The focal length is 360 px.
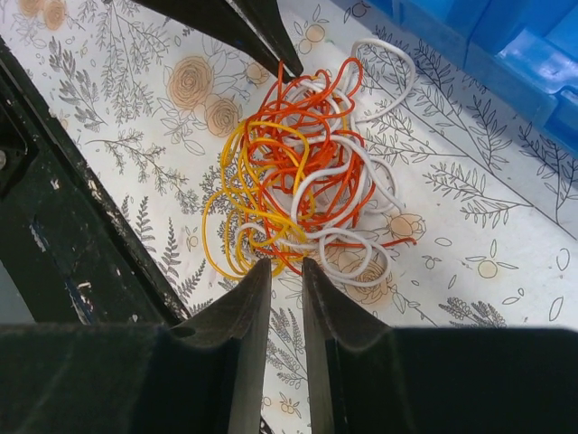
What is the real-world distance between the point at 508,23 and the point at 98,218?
308mm

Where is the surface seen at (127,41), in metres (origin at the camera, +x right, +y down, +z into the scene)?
(-0.131, -0.146, 0.285)

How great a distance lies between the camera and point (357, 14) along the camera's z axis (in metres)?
0.213

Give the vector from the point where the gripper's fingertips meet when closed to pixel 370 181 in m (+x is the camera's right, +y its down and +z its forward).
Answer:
(0.049, -0.042, 0.056)

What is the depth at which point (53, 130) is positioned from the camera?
0.326 m

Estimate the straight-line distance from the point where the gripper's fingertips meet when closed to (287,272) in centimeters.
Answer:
8.0

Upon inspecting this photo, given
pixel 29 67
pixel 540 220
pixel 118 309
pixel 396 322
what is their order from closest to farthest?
pixel 540 220 < pixel 396 322 < pixel 118 309 < pixel 29 67

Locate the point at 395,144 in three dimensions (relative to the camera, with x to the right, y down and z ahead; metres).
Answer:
(0.061, -0.044, 0.204)

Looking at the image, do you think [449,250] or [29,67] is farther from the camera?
[29,67]

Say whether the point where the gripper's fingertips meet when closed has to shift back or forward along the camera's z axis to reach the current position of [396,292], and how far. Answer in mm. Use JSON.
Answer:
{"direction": "forward", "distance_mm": 53}

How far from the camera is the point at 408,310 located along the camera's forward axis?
7.88 inches

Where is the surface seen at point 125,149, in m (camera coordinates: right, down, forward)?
(-0.132, -0.057, 0.284)

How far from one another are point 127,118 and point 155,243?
104 mm

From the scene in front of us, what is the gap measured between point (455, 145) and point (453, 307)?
0.290 ft

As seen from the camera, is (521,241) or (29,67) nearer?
(521,241)

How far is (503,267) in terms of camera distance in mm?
183

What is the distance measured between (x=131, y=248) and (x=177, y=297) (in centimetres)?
6.0

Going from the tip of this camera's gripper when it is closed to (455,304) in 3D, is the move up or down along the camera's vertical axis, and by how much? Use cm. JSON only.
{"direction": "down", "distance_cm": 2.6}

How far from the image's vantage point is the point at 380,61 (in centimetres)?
20.8

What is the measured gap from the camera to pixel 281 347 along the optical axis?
23.0cm

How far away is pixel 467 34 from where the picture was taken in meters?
0.140

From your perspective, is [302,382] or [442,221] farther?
[302,382]

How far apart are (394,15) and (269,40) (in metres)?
0.065

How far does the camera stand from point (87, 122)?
0.301m

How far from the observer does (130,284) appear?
0.286 meters

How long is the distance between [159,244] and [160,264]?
1.5cm

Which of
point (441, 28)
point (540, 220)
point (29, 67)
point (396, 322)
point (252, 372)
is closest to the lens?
point (252, 372)
